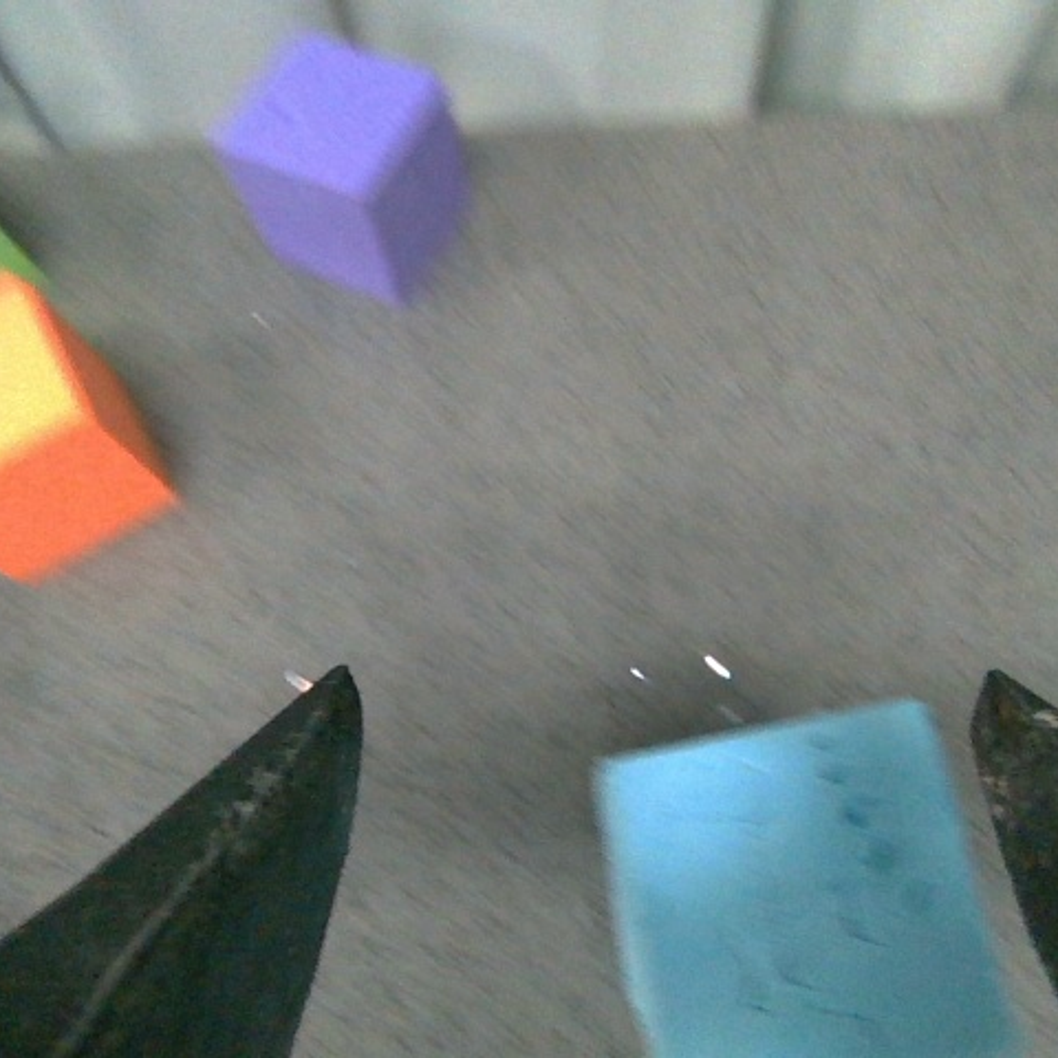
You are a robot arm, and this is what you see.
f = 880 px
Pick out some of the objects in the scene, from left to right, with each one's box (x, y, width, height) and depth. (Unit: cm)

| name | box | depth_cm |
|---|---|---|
| purple cube | [214, 35, 253, 269] | 28.5 |
| light blue cube | [595, 701, 426, 357] | 14.4 |

